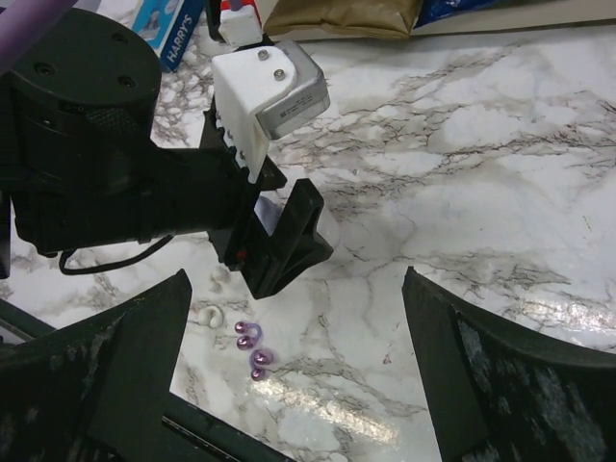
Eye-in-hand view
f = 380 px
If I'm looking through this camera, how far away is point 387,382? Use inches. 12.5 inches
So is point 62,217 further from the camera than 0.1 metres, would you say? yes
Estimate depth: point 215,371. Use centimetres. 38.9 centimetres
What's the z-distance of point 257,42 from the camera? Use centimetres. 20.5 centimetres
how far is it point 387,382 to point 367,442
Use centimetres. 5.1 centimetres
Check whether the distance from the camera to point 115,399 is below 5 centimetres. no
